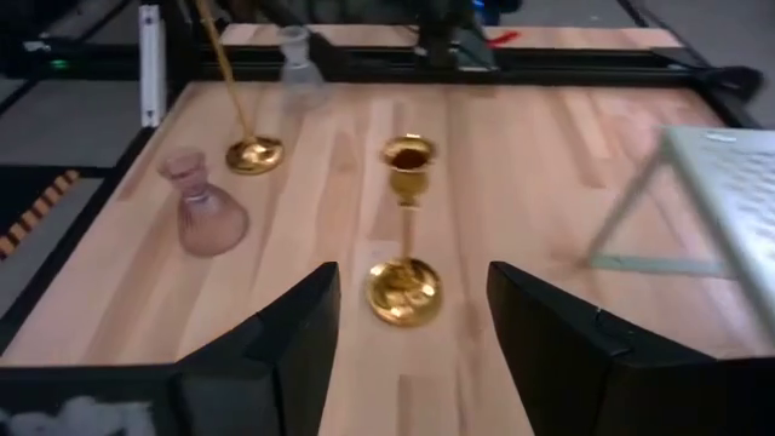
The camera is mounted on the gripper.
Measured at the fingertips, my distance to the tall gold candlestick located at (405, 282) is 24 cm.
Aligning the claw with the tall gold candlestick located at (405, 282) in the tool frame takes 1 cm to the right and 12 cm down.
